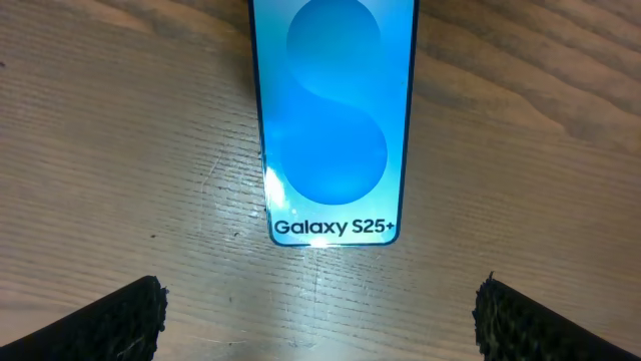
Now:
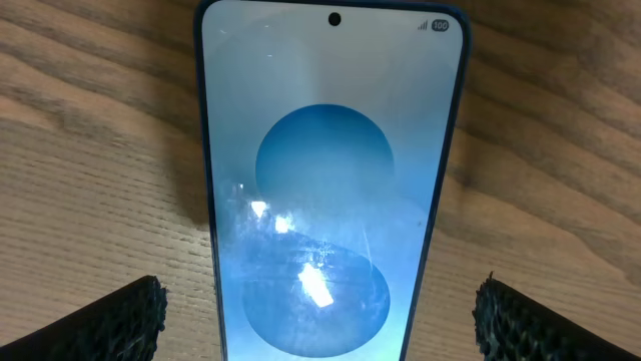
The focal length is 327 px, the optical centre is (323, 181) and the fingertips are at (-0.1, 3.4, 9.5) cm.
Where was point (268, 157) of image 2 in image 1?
[295, 34]
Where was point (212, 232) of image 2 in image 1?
[258, 97]
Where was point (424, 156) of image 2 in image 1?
[400, 30]
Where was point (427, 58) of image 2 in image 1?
out of view
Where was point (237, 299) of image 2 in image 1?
[276, 147]
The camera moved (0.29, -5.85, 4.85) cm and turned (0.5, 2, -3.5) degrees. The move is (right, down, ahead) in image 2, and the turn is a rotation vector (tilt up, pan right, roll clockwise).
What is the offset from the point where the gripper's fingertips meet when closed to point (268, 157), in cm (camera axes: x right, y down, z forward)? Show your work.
In image 1: (295, 34)
Lens distortion: small
Corrected for the turn = (295, 34) rotated by (-0.5, -2, 3.5) degrees = (293, 35)
Disparity in y = 35 - 157 = -122 px
Pixels from centre = 35 - 181 = -146 px
Depth = (focal length * move down - pixels from centre * move ahead) / disparity = (327 * (-5.85) - (-146) * 4.85) / (-122) = (-1912.95 - (-708.1)) / (-122) = -1204.85 / (-122) = 9.9 cm
Right of the camera = (x - centre x) * depth / focal length = (268 - 323) * 9.9 / 327 = -1.7 cm
Down from the camera = (y - centre y) * depth / focal length = (157 - 181) * 9.9 / 327 = -0.7 cm
From the fingertips = (right, down, depth) - fingertips = (-1.7, -0.7, 9.9) - (-0.1, 3.4, 9.5) = (-1.6, -4.1, 0.4) cm
Between the fingers? no
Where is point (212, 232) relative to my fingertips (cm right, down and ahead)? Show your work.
In image 1: (258, 97)
Lens distortion: small
Corrected for the turn = (258, 97) rotated by (-0.5, -2, 3.5) degrees = (251, 95)
Disparity in y = 95 - 232 = -137 px
Pixels from centre = 95 - 181 = -86 px
Depth = (focal length * move down - pixels from centre * move ahead) / disparity = (327 * (-5.85) - (-86) * 4.85) / (-137) = (-1912.95 - (-417.1)) / (-137) = -1495.85 / (-137) = 10.9 cm
Right of the camera = (x - centre x) * depth / focal length = (212 - 323) * 10.9 / 327 = -3.7 cm
Down from the camera = (y - centre y) * depth / focal length = (232 - 181) * 10.9 / 327 = 1.7 cm
From the fingertips = (right, down, depth) - fingertips = (-3.7, 1.7, 10.9) - (-0.1, 3.4, 9.5) = (-3.6, -1.7, 1.4) cm
Between the fingers? no
